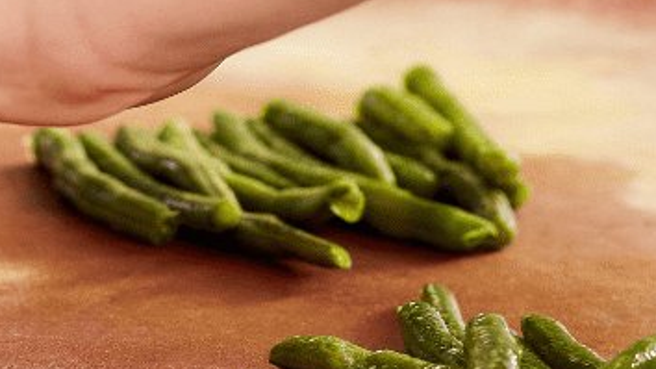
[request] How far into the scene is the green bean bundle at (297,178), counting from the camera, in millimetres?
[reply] 798 mm
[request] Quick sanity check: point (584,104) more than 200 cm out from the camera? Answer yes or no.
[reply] No
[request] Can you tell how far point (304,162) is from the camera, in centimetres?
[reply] 80.7 cm
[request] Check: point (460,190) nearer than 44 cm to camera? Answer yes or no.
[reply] No
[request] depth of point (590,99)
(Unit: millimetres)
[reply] 892 mm
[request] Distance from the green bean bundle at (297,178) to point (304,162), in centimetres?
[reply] 1.0 cm
